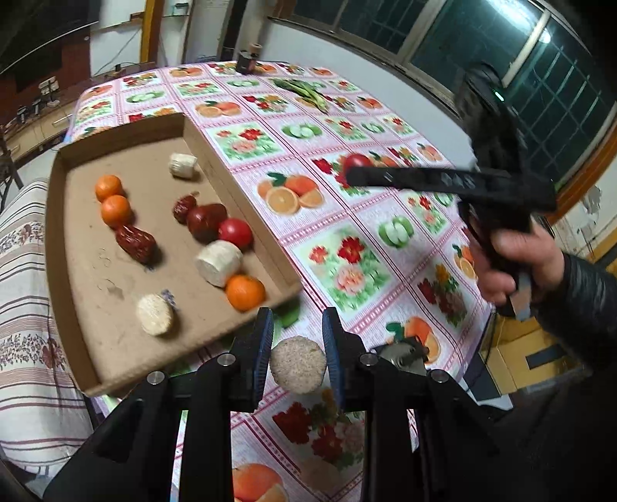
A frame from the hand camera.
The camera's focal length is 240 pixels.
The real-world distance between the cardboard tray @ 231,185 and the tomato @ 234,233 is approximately 63 millimetres.
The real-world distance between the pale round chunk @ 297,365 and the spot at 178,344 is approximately 120 millimetres.
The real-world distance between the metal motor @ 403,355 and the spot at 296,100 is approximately 553 millimetres.
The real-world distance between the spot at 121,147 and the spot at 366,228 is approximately 376 millimetres.
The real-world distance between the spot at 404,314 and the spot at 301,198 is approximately 198 millimetres.
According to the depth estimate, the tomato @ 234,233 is 220 millimetres from the camera.
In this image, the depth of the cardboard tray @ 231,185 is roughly 246 millimetres.
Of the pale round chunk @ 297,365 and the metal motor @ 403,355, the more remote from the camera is the metal motor.
